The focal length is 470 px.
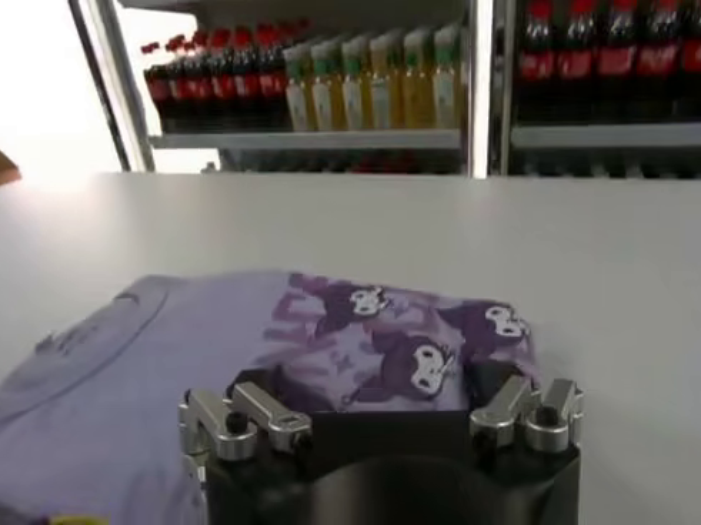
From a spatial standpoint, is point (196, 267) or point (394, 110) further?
point (394, 110)

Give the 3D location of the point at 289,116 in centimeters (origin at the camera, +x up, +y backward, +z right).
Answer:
(36.9, -120.3, -15.4)

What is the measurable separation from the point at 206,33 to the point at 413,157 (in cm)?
68.7

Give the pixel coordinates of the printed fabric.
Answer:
[373,383]

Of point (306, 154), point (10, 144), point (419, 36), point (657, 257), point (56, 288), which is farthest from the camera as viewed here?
point (10, 144)

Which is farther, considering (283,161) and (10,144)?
(10,144)

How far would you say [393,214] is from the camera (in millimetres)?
483

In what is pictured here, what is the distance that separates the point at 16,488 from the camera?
0.22 meters

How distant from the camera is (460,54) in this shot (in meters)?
1.00

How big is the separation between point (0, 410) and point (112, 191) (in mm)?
464

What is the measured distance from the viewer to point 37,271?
46.4 cm

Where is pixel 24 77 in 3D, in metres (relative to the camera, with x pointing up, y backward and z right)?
(0.873, -2.279, -1.538)

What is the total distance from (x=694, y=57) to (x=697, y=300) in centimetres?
77.1

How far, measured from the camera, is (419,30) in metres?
1.06

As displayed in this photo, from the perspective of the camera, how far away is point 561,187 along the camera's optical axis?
488mm

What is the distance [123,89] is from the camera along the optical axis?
130.0 cm

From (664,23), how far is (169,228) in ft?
3.02

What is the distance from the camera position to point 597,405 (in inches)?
9.32
